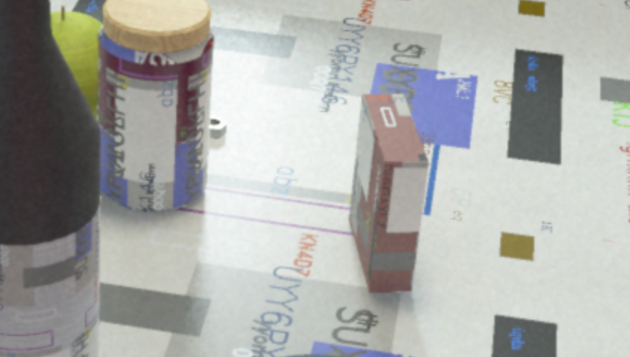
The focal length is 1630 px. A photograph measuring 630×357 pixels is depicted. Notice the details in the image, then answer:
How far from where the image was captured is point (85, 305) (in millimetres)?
772

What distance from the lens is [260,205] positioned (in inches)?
41.06

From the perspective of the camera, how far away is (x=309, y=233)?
102.0 cm

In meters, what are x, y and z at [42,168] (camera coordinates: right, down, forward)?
(-0.120, -0.005, 0.712)

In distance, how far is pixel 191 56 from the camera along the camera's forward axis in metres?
0.971

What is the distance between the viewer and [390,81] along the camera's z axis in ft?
3.916

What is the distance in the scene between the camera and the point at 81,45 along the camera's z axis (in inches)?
41.70

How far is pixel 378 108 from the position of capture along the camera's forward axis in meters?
0.973

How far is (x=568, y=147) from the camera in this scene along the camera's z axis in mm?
1134

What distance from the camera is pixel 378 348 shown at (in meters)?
0.929
